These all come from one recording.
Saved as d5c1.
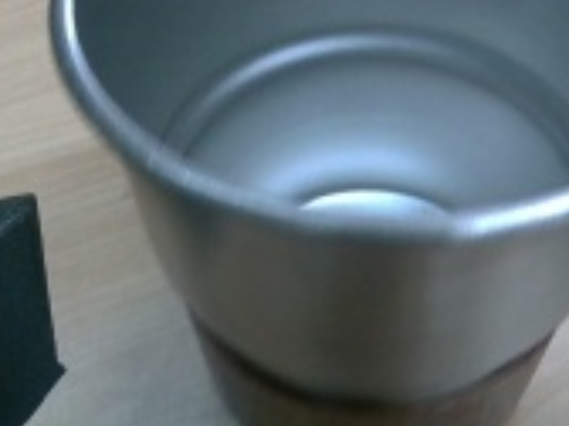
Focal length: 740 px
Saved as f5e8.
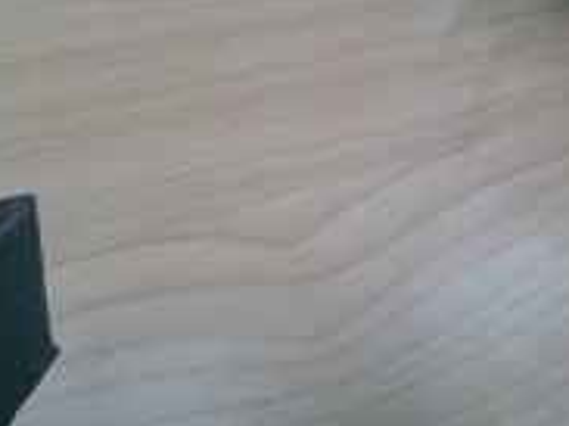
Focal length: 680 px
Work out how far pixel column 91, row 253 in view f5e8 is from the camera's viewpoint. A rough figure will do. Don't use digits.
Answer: sixteen centimetres
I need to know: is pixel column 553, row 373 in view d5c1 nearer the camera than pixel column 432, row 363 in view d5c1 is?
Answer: no
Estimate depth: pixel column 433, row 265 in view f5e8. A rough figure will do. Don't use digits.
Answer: sixteen centimetres
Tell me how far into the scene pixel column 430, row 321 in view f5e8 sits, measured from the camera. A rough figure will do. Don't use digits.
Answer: fifteen centimetres
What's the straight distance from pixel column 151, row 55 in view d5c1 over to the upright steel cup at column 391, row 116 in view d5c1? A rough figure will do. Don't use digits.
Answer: five centimetres
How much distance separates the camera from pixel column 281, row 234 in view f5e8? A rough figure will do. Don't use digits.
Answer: seventeen centimetres
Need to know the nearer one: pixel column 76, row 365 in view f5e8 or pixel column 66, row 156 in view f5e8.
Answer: pixel column 76, row 365 in view f5e8
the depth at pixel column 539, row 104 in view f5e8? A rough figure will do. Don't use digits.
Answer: twenty centimetres
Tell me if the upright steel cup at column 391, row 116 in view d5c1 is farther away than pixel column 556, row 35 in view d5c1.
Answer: yes
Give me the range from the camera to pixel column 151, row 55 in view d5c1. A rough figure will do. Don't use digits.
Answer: eleven centimetres
